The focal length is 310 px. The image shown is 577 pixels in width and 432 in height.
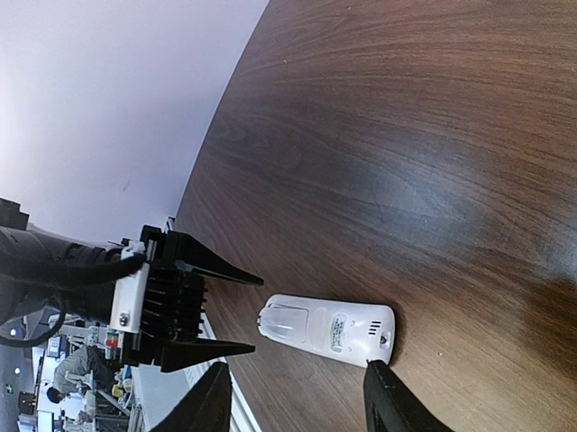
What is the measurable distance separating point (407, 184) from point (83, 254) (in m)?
0.241

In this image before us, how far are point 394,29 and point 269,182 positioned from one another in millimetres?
234

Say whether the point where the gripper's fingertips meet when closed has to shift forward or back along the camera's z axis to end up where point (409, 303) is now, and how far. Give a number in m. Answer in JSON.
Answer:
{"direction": "forward", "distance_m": 0.095}

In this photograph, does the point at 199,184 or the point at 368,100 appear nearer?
the point at 368,100

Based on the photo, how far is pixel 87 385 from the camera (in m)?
2.542

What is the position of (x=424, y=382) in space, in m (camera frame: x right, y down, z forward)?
(0.083, 0.106, 0.160)

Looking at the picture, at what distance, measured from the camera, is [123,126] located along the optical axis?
0.640 m

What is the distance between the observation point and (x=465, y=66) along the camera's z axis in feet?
0.616

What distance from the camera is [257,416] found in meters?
0.281

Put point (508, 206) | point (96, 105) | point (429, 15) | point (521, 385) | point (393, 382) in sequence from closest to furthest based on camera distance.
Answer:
point (393, 382), point (521, 385), point (508, 206), point (429, 15), point (96, 105)

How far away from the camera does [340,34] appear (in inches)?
13.32

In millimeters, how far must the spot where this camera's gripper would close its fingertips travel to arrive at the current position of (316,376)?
165

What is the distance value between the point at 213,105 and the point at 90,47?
35.1 centimetres

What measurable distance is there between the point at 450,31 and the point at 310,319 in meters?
0.267

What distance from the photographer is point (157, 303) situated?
129mm

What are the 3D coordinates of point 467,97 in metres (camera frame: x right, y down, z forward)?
(0.125, -0.083, 0.183)

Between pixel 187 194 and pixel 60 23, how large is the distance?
545 mm

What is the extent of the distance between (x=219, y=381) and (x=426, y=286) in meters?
0.149

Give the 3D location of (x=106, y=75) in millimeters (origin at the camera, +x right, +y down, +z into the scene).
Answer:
(-437, -327, 575)

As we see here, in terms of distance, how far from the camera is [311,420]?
222mm

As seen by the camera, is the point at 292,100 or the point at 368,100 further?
the point at 292,100

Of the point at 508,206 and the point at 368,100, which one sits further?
the point at 368,100

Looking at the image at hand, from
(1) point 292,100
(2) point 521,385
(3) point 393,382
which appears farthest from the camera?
(1) point 292,100

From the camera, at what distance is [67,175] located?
2.022ft

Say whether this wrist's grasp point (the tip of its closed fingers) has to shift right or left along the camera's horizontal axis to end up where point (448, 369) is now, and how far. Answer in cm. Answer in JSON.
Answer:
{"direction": "right", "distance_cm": 9.2}

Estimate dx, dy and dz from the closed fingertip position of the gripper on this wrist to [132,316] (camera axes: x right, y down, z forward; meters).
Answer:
(-0.078, -0.006, 0.034)

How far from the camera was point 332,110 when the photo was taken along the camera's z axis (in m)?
0.313
